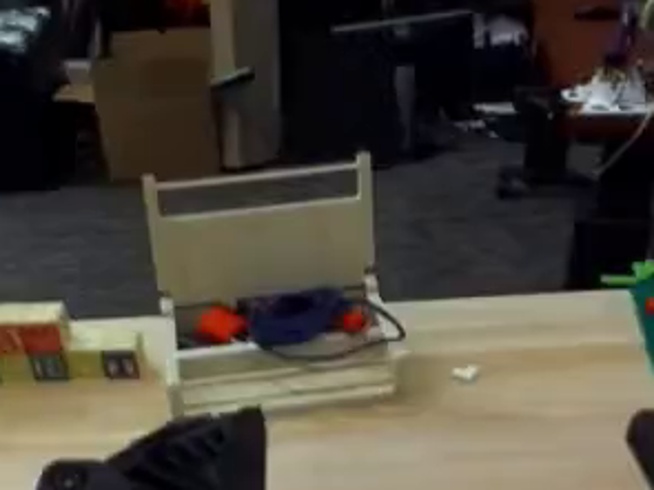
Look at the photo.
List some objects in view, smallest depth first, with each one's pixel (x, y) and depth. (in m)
- wooden letter block: [34, 338], 0.669 m
- wooden box: [200, 260], 0.676 m
- wooden letter block: [49, 366], 0.686 m
- wooden letter block: [118, 364], 0.686 m
- wooden letter block: [83, 364], 0.687 m
- cardboard box: [154, 98], 3.148 m

